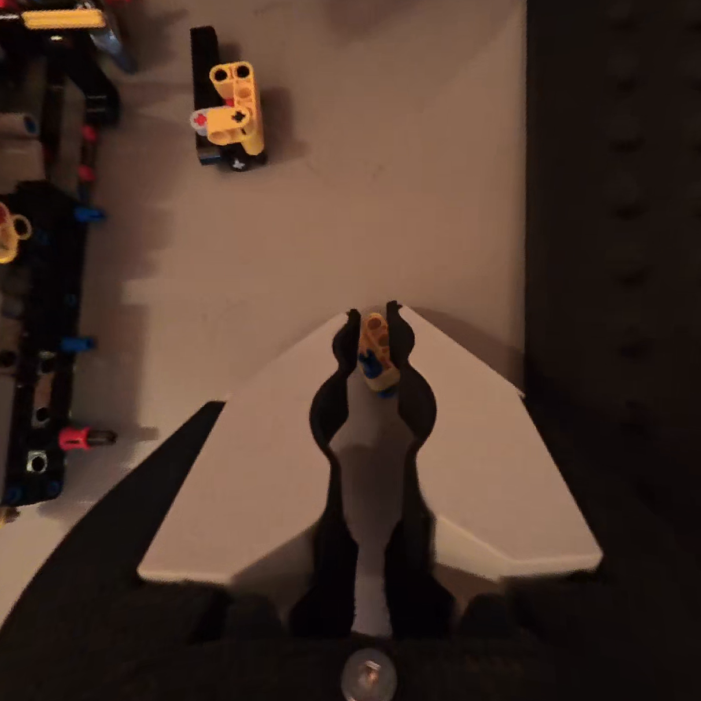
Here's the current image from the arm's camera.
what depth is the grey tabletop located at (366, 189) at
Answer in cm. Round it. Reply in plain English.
The estimated depth of the grey tabletop located at (366, 189) from the camera is 17 cm.
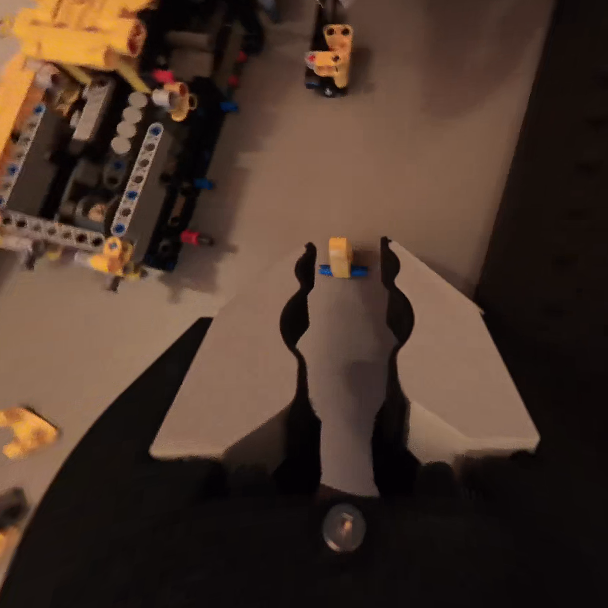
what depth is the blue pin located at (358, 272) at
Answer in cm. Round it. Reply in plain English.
The estimated depth of the blue pin located at (358, 272) from the camera is 17 cm.
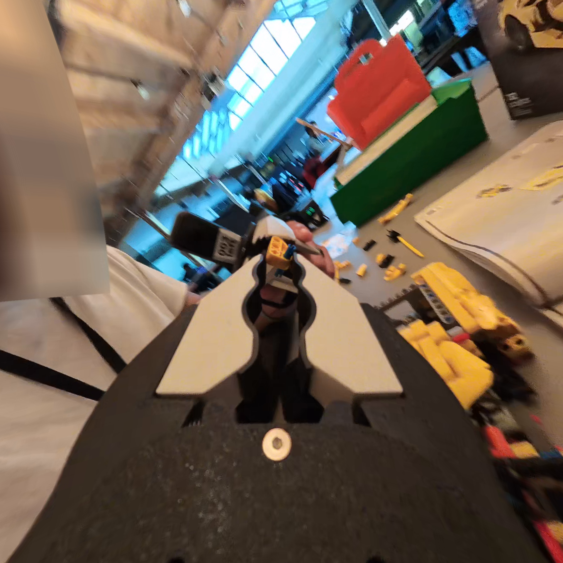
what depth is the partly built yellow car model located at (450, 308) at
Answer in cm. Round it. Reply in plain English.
The estimated depth of the partly built yellow car model located at (450, 308) from the camera is 17 cm.
